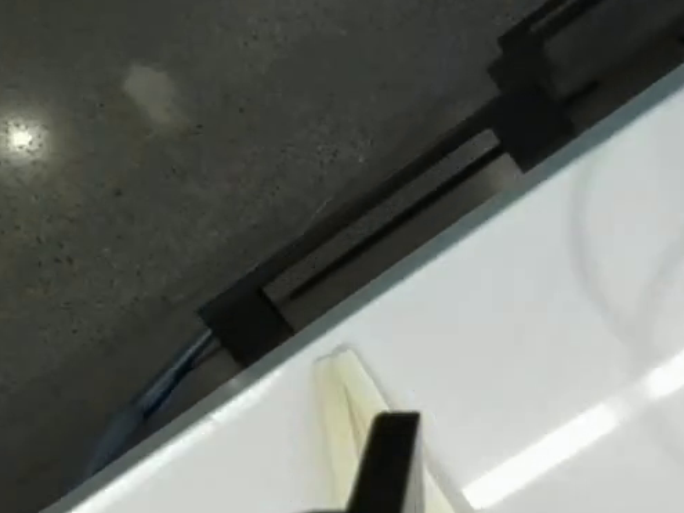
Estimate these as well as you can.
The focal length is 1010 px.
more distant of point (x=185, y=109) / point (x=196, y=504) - Point (x=185, y=109)
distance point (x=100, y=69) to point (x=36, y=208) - 0.20 m
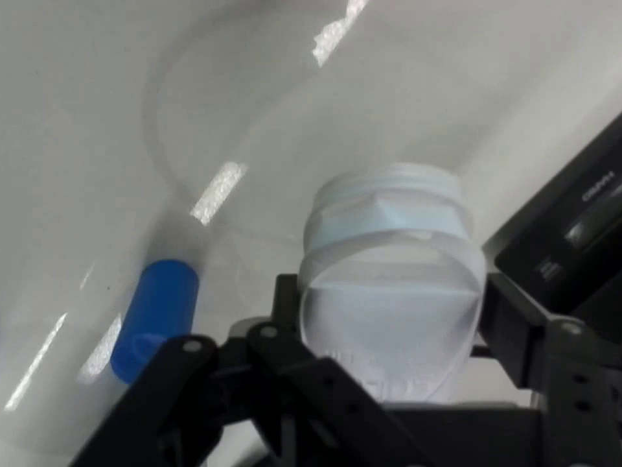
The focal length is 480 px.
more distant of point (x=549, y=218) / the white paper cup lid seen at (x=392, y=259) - Point (x=549, y=218)
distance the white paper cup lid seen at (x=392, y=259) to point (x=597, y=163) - 0.16 m
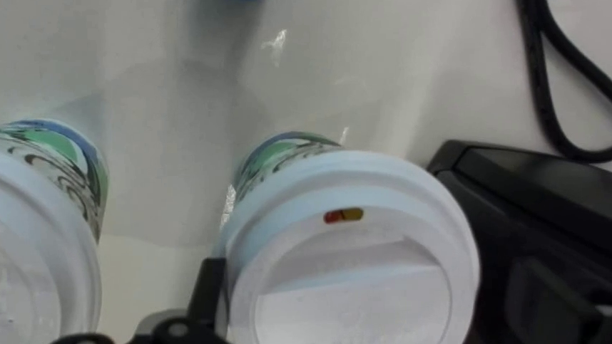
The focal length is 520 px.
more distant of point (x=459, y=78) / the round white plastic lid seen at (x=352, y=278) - Point (x=459, y=78)
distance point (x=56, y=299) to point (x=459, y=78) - 0.22 m
